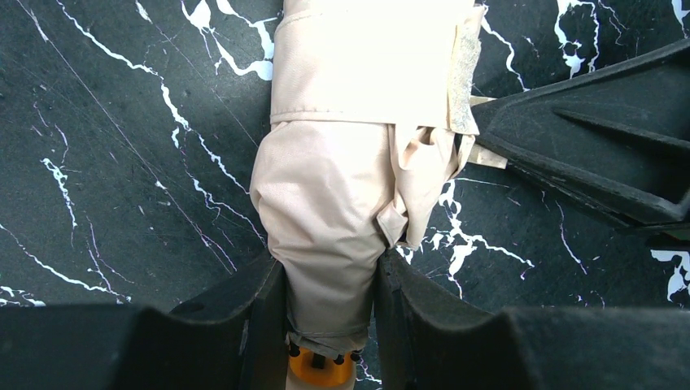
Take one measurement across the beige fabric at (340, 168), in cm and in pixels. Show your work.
Physical span ≈ 6.1 cm
Edges: (257, 155), (442, 185)
Span in the image = √((442 - 257)² + (185 - 155)²) = 187 px
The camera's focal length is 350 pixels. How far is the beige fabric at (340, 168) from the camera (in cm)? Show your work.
Depth = focal length · physical span / span in the image = 350 · 6.1 / 187 = 11.4 cm
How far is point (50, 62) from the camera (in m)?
0.12
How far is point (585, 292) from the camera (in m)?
0.21
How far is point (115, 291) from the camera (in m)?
0.14
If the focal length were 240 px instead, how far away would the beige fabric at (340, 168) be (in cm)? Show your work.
Depth = focal length · physical span / span in the image = 240 · 6.1 / 187 = 7.8 cm
